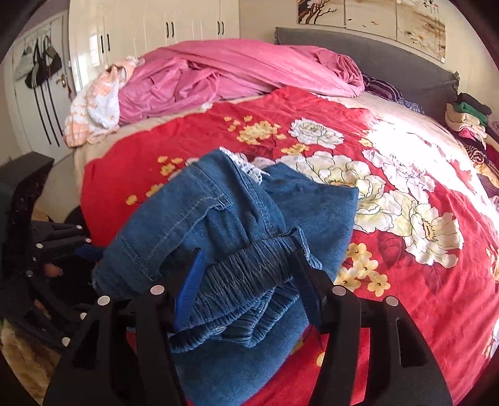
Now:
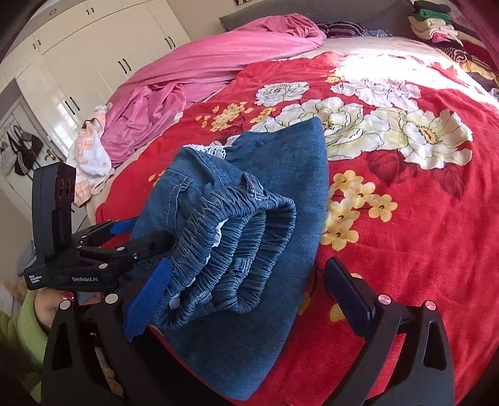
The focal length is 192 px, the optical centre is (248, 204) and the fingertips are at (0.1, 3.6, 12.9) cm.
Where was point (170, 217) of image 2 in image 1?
[187, 220]
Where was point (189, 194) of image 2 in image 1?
[227, 221]
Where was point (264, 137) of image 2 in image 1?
[306, 184]
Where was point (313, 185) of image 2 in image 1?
[335, 251]
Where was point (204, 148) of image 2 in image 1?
[238, 162]
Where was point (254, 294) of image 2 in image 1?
[262, 332]
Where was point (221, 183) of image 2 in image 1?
[264, 221]
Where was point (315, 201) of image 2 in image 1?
[332, 266]
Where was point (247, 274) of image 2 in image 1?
[262, 314]
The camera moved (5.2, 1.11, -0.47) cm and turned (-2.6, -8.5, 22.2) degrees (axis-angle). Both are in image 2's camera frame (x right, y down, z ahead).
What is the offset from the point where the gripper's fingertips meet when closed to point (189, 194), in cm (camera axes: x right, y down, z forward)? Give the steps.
Match in image 1: (227, 221)
Lens distortion: small
With the camera's turn undone = (227, 221) rotated by (2.6, 8.5, -22.2) degrees = (261, 214)
Shift in x = 261 - 189 = 72 px
Pixels from centre = 261 - 248 = 13 px
Depth = (focal length * move right - pixels from centre * move ahead) / shift = (192 * 5.2 - 13 * (-0.47)) / 72 = (998.4 - (-6.11)) / 72 = 1004.51 / 72 = 14.0 cm
Right of the camera ~ -4.4 cm
Down from the camera ~ -0.8 cm
From the fingertips = (right, down, depth) - fingertips = (-4.4, -0.8, 14.0) - (0.1, 3.6, 12.9) = (-4.5, -4.4, 1.1) cm
Would closing now pinch that exact spot? no
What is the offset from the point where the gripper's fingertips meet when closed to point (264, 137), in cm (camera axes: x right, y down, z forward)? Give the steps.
Match in image 1: (306, 184)
Lens distortion: small
With the camera's turn undone = (306, 184) rotated by (2.6, 8.5, -22.2) degrees = (324, 147)
Shift in x = 324 - 264 = 60 px
Pixels from centre = 324 - 248 = 76 px
Depth = (focal length * move right - pixels from centre * move ahead) / shift = (192 * 5.2 - 76 * (-0.47)) / 60 = (998.4 - (-35.72)) / 60 = 1034.12 / 60 = 17.2 cm
Right of the camera ~ 1.5 cm
Down from the camera ~ -6.3 cm
From the fingertips = (right, down, depth) - fingertips = (1.5, -6.3, 17.2) - (0.1, 3.6, 12.9) = (1.4, -9.9, 4.3) cm
Would closing now pinch that exact spot? no
